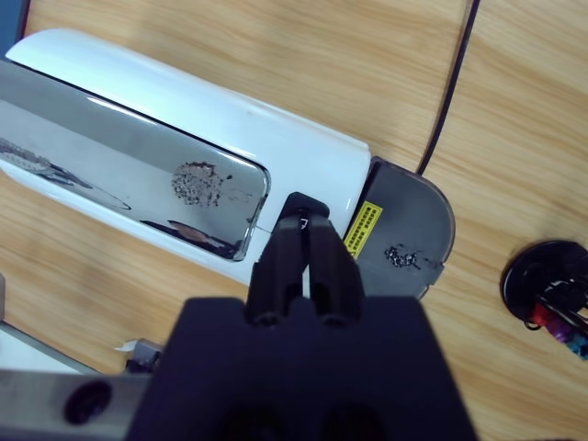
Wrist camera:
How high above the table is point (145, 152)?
Measured up from the table, point (145, 152) is at 8.7 inches.

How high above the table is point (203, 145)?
Measured up from the table, point (203, 145) is at 8.5 inches.

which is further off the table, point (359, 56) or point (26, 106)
Of point (359, 56) and point (26, 106), point (26, 106) is higher.

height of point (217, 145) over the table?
Point (217, 145) is 8.5 inches above the table.

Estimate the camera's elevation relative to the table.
The lens's height over the table is 13.4 inches.

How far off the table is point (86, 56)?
Measured up from the table, point (86, 56) is at 8.1 inches.

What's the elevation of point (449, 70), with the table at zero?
Measured up from the table, point (449, 70) is at 0.0 inches.

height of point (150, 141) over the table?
Relative to the table, the height of point (150, 141) is 8.6 inches.

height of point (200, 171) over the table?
Measured up from the table, point (200, 171) is at 8.6 inches.

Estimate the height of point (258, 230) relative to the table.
Point (258, 230) is 8.7 inches above the table.

